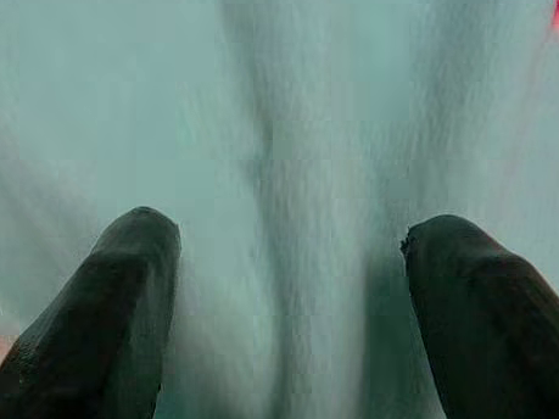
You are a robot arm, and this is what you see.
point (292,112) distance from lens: 11.4 cm
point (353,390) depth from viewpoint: 9.4 cm
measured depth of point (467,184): 11.6 cm
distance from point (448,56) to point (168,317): 9.4 cm
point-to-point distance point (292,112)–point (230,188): 2.3 cm
